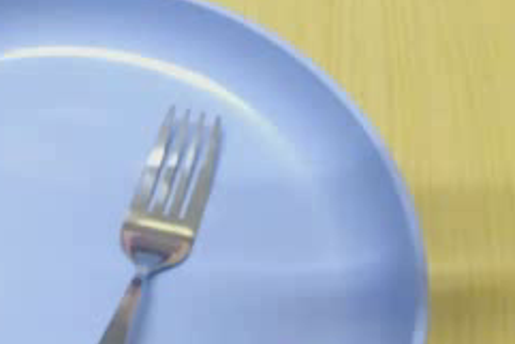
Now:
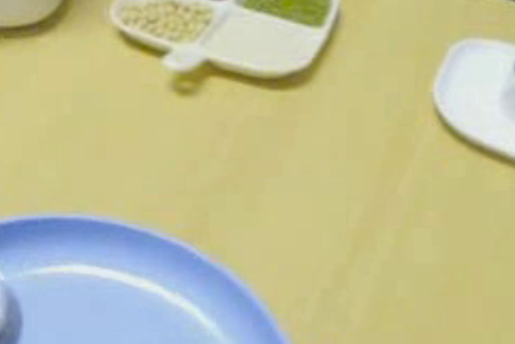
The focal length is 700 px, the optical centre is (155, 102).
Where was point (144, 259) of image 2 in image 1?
[91, 10]
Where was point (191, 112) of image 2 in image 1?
out of view
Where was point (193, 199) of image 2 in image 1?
out of view
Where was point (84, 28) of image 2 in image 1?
out of view
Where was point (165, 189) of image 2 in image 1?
out of view
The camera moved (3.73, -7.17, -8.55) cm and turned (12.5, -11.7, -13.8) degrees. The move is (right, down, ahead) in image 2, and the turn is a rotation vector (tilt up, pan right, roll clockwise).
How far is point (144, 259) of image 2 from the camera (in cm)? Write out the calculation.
Match in image 1: (91, 10)
Lens distortion: too large to triangulate
Depth ≈ 34.2 cm
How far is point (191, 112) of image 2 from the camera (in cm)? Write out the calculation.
Match in image 1: out of view, so can't triangulate
Depth ≈ 46.2 cm
